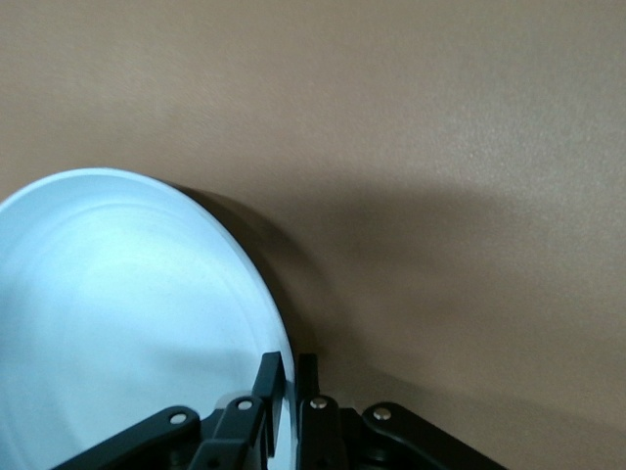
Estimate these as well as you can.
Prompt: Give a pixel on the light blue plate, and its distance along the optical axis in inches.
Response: <128, 313>, 7.4 inches

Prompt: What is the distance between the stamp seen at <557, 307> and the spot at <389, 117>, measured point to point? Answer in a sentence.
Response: I can't see the stamp here.

